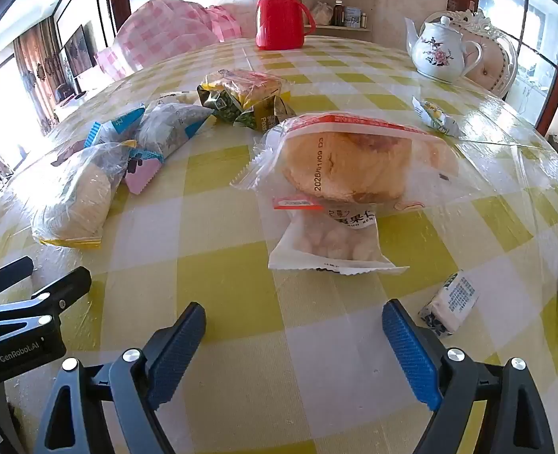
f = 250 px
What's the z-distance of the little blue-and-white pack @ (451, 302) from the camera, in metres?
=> 0.10 m.
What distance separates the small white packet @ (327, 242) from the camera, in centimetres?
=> 12 cm.
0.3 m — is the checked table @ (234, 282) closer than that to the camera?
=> Yep.
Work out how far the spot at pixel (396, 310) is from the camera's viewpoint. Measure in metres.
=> 0.09 m.
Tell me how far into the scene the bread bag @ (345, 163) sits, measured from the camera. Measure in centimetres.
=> 11 cm.
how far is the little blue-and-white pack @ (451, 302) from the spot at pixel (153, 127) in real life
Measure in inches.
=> 11 in.
